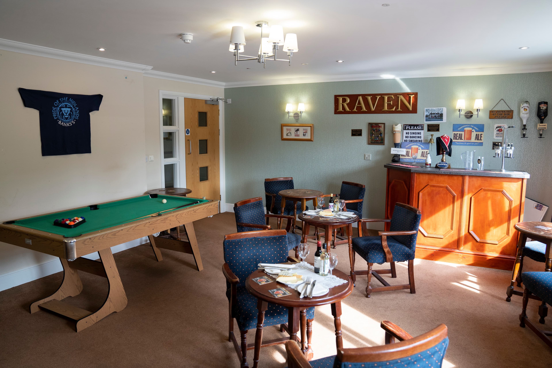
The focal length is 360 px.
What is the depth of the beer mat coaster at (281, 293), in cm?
208.8
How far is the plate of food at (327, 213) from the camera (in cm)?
393.2
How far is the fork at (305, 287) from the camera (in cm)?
217.0
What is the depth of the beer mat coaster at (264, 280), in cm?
227.1
